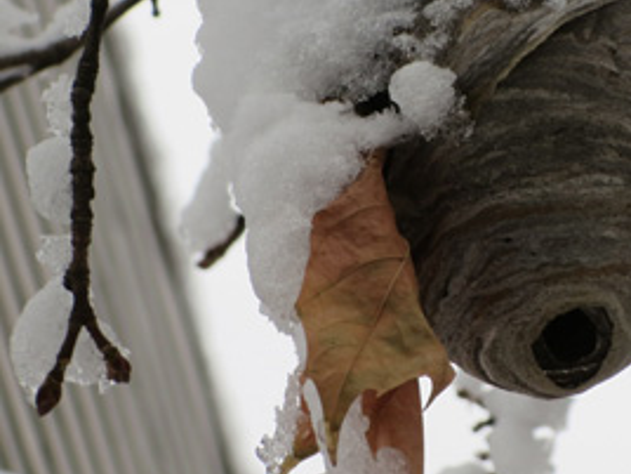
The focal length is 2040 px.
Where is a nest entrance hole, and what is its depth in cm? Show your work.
Location: (573, 345)
Opposite edges: (549, 378), (603, 310)
Size in pixels = √((603 - 549)² + (378 - 310)²) = 87 px
True size ≈ 4.8 cm
Depth = focal length × true size / size in pixels = 2040 × 4.8 / 87 = 112.6 cm
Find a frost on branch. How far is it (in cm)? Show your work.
Location: (55, 260)
Opposite edges: (38, 404), (52, 83)
Size in pixels = √((52 - 38)² + (404 - 83)²) = 321 px
True size ≈ 18.1 cm
Depth = focal length × true size / size in pixels = 2040 × 18.1 / 321 = 115.0 cm
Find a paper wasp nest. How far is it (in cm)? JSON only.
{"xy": [587, 178], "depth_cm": 108.8}
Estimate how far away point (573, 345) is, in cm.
113.8
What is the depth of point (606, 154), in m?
1.09
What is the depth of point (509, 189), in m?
1.08
